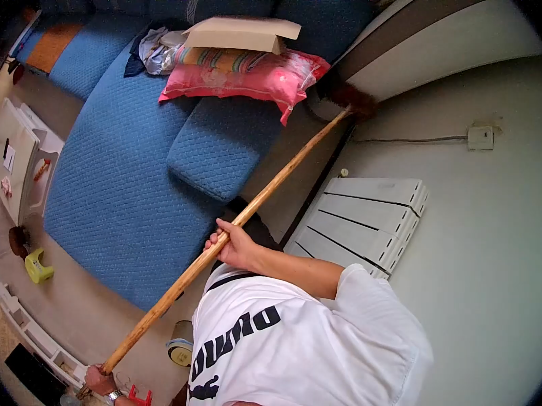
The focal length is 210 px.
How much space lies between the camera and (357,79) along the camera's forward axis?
32.13 inches

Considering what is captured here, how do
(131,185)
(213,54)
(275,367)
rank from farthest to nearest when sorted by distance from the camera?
(131,185)
(213,54)
(275,367)

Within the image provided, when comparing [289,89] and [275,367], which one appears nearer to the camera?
[275,367]

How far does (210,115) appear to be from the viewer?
2.624ft

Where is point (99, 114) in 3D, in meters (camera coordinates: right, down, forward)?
(-0.902, -0.477, 0.743)

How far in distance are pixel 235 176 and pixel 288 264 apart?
0.519m

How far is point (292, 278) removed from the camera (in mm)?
412

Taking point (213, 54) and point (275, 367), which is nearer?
point (275, 367)

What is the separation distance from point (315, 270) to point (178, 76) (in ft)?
3.015

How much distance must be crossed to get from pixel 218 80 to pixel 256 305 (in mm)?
768

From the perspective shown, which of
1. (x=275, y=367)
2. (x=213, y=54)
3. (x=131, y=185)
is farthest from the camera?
(x=131, y=185)

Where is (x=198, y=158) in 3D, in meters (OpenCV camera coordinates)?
(-0.294, -0.183, 0.801)

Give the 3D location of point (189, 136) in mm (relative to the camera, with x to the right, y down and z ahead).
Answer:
(-341, -280, 799)

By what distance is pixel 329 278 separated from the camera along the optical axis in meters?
0.389

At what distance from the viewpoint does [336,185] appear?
36.08 inches

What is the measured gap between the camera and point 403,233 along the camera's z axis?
0.481m

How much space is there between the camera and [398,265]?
19.31 inches

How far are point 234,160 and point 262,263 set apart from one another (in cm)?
50.9

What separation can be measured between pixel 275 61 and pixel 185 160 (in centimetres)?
53.3

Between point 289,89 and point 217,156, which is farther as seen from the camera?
point 217,156

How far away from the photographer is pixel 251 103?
842 millimetres

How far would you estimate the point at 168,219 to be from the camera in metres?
0.866

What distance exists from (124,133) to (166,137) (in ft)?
0.819
